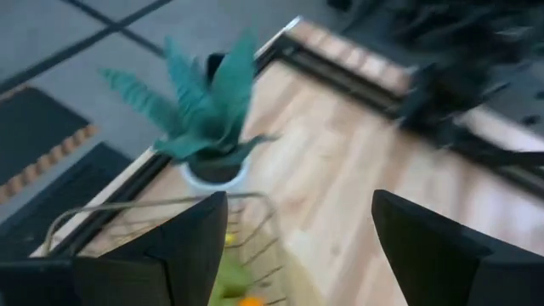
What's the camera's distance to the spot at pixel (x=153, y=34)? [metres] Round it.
around 1.88 m
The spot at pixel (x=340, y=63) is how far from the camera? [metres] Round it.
around 0.63 m
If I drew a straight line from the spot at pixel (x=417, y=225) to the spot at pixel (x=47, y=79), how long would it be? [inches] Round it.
around 82 in
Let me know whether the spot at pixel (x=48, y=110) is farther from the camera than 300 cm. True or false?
false
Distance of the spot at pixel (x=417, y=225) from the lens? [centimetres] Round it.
around 8 cm
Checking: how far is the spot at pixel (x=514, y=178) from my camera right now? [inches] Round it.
around 21 in
